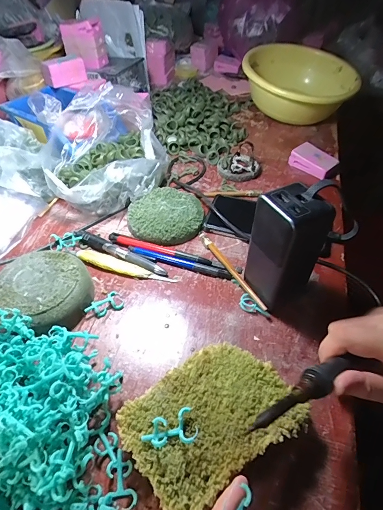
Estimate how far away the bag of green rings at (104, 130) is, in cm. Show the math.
Edge pixels: (79, 93), (119, 209)
Actual size ≈ 18.7 cm
Size in the image = √((119 - 79)² + (209 - 93)²) = 123 px
Focal length ≈ 320 px
Depth = focal length × actual size / size in the image = 320 × 18.7 / 123 = 48.7 cm
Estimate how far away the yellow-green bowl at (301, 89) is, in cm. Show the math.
Edge pixels: (241, 65), (360, 89)
Actual size ≈ 25.4 cm
Size in the image = √((360 - 241)² + (89 - 65)²) = 121 px
Depth = focal length × actual size / size in the image = 320 × 25.4 / 121 = 67.2 cm
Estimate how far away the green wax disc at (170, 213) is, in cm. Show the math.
Edge pixels: (127, 215), (204, 215)
Actual size ≈ 10.9 cm
Size in the image = 204 - 127 = 77 px
Depth = focal length × actual size / size in the image = 320 × 10.9 / 77 = 45.3 cm
